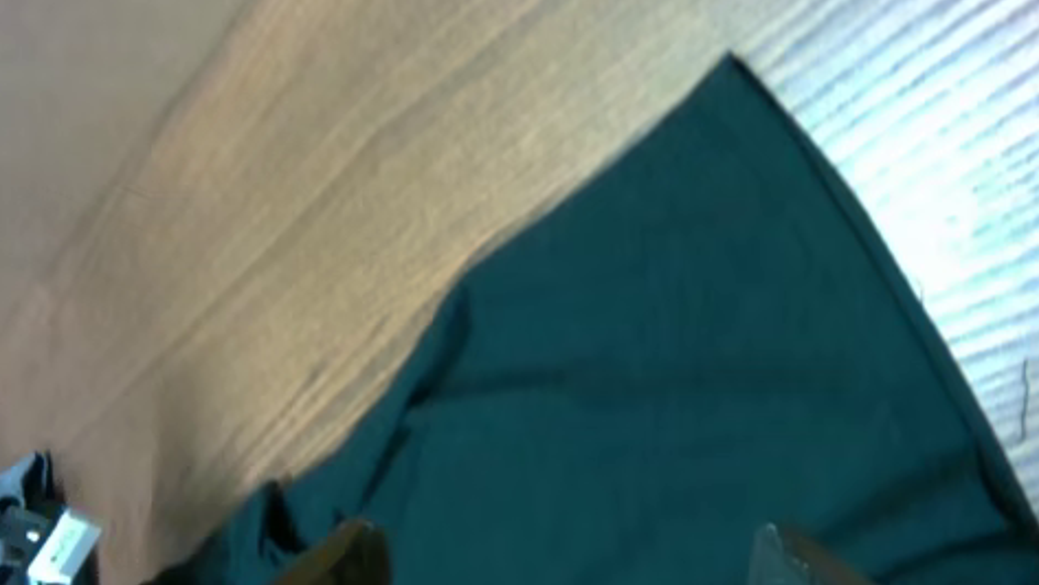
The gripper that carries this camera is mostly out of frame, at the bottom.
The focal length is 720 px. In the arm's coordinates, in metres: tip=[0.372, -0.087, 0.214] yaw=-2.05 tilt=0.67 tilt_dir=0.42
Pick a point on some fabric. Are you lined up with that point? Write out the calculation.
Fabric: at (677, 383)
Going straight down, the gripper lands at: (860, 370)
Error right in the picture: about -0.079 m
Error up in the picture: about -0.012 m
Picture right, in the arm's axes = (cos(yaw), sin(yaw)) = (cos(-2.05), sin(-2.05)) = (-0.461, -0.887)
Picture up, in the arm's axes = (-sin(yaw), cos(yaw)) = (0.887, -0.461)
Move = error right * picture right + error up * picture up = -0.079 * (-0.461, -0.887) + (-0.012) * (0.887, -0.461) = (0.026, 0.076) m
Target = tip + move = (0.372, -0.087) + (0.026, 0.076) = (0.398, -0.011) m
Distance to move = sqrt(0.026^2 + 0.076^2) = 0.080 m
Lined up (within 0.02 m)? 0.080 >= 0.02, so no
